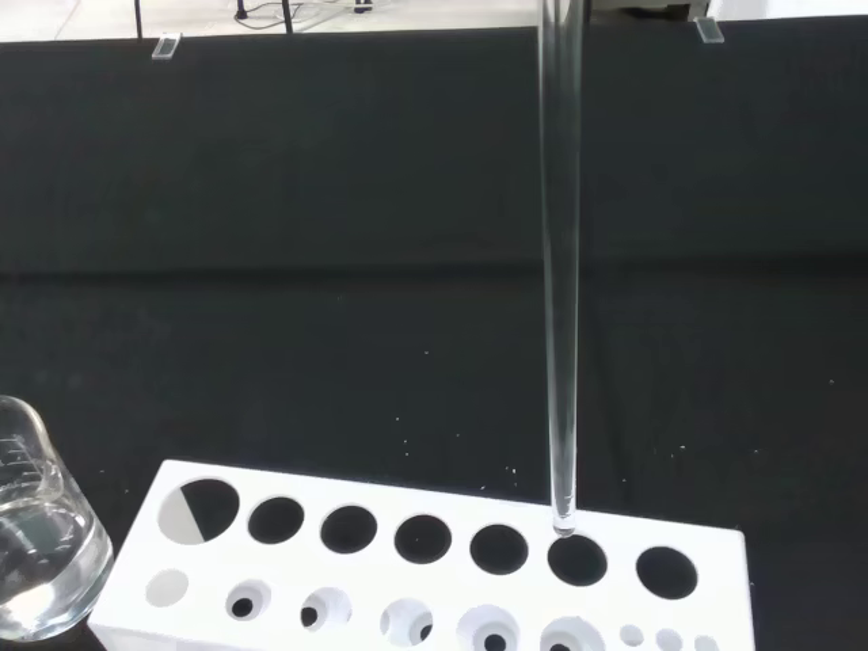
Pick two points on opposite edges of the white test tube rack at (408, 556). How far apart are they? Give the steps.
True size ≈ 22.9 cm
Edge pixels: (120, 556), (745, 556)
Apparent size = 745 − 120 = 625 px
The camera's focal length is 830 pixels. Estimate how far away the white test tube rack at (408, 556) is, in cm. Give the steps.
Distance = focal length × true size ÷ apparent size = 830 × 22.9 ÷ 625 = 30.4 cm
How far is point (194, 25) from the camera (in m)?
2.36
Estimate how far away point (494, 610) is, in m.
0.29
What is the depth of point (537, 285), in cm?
53.9
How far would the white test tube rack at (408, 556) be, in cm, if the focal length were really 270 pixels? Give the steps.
Distance = focal length × true size ÷ apparent size = 270 × 22.9 ÷ 625 = 9.9 cm
